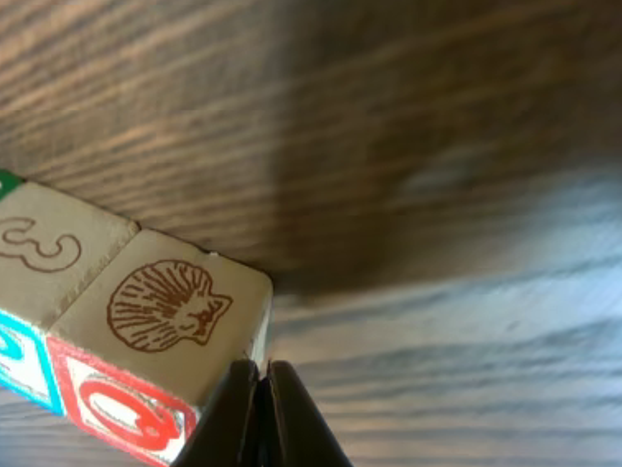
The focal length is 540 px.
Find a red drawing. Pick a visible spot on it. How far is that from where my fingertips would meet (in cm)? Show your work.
Where the fingertips would meet: at (255, 389), depth ≈ 9.5 cm
Red drawing: at (165, 305), depth ≈ 9.6 cm
Ahead = object depth - fingertip depth = 9.6 - 9.5 = 0.1 cm
Right of the fingertips ≈ -1.6 cm
Down from the fingertips ≈ -1.5 cm
Total distance = sqrt(ahead^2 + right^2 + down^2) = sqrt(0.1^2 + (-1.6)^2 + (-1.5)^2) = 2.2 cm
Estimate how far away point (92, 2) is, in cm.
8.3
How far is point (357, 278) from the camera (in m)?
0.092
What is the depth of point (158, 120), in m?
0.091
